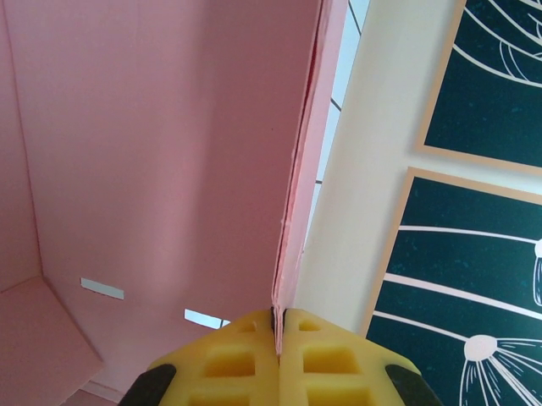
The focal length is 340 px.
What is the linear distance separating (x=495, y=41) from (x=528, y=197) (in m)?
0.197

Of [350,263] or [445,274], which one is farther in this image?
[350,263]

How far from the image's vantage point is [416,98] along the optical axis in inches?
17.54

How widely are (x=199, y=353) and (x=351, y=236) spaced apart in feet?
1.425

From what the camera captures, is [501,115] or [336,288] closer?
[501,115]

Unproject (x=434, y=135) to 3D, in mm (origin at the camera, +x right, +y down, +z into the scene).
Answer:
(215, -93, 438)

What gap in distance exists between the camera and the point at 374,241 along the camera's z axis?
47.0 centimetres

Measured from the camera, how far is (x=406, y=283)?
1.496ft

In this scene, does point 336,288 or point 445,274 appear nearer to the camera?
point 445,274

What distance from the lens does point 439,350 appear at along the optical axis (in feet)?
1.450

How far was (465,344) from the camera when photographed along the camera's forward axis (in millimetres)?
429

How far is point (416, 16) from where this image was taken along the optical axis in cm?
44.3

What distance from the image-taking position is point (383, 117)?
0.461m

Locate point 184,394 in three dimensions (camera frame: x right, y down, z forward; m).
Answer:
(-0.014, 0.031, 0.055)

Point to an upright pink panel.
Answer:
(169, 152)

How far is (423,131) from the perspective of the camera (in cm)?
44.3

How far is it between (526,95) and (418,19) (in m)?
0.166

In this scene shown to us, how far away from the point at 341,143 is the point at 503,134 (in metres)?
0.198
